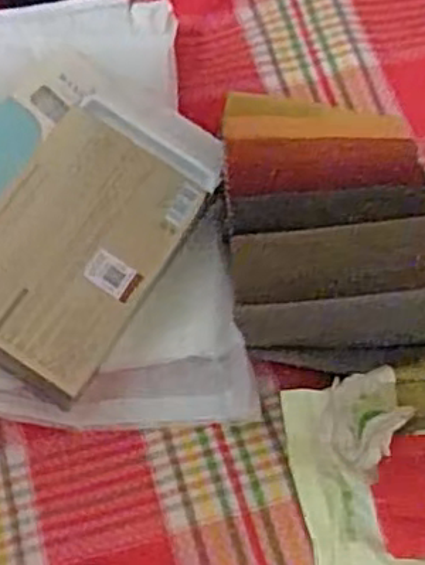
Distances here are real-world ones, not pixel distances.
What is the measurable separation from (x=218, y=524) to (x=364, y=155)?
24.2cm

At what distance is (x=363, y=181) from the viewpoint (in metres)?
0.53

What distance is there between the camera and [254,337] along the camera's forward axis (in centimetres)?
51.4

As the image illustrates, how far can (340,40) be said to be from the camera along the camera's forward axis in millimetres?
645

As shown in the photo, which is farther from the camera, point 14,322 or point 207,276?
point 207,276

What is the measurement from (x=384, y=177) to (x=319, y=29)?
0.18m

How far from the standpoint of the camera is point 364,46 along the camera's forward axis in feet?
2.10

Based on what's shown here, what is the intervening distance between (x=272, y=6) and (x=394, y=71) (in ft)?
0.35

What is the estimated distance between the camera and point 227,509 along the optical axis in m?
0.46

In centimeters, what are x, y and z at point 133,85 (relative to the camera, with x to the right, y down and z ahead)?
(-5.2, -12.9, 56.5)

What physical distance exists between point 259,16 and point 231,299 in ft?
0.84

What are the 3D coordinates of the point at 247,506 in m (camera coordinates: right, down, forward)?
(0.019, 0.122, 0.456)

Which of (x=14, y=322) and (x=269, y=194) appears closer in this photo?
(x=14, y=322)

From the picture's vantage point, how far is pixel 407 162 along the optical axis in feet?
1.73

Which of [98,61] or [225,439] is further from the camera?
[98,61]

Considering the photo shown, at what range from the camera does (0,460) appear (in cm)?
47.0

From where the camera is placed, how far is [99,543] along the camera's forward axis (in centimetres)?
44.1

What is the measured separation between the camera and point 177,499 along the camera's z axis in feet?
1.50

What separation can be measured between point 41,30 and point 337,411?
12.76 inches

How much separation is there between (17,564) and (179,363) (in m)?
0.15

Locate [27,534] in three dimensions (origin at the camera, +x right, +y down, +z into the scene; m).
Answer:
(-0.100, 0.137, 0.444)
